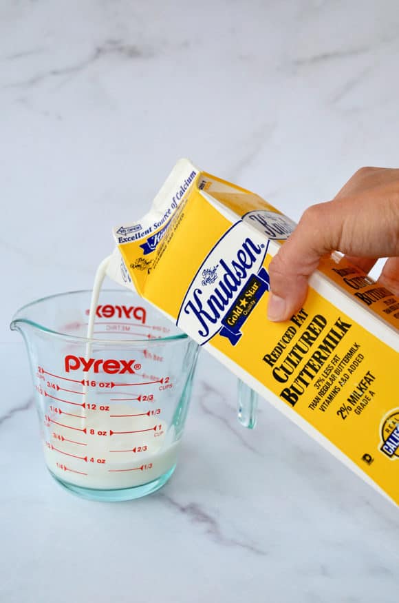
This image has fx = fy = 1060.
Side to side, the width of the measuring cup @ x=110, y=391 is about 130 millimetres.
